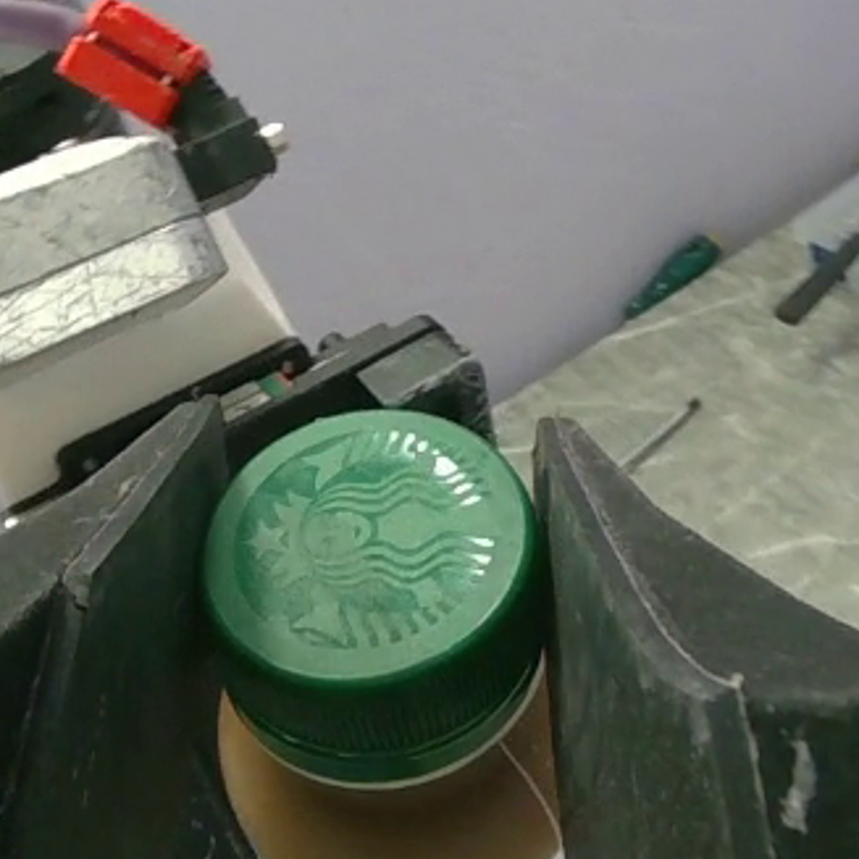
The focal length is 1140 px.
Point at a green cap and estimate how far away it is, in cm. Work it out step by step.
Pixel: (369, 552)
Endpoints: (357, 413), (394, 781)
Size in pixels = sqrt((394 - 357)^2 + (781 - 413)^2) = 370 px
Real size: about 4.1 cm
Distance = focal length * real size / size in pixels = 1140 * 4.1 / 370 = 12.6 cm
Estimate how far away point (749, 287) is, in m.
0.81
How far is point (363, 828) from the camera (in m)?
0.13
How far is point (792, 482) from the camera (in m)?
0.67
